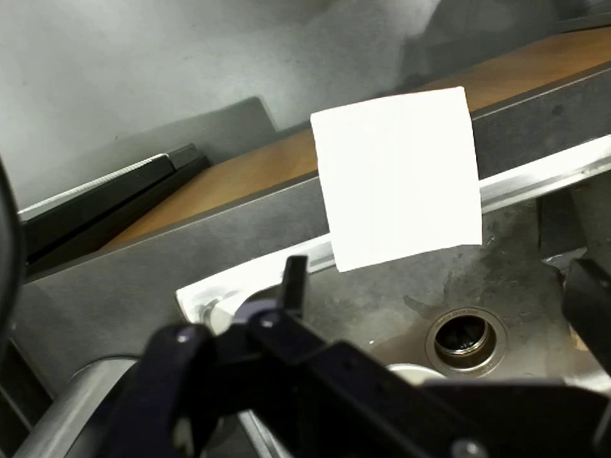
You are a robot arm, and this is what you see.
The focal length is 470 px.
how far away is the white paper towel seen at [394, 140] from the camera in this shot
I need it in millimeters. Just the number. 425
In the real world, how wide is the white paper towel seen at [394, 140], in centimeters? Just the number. 14.2
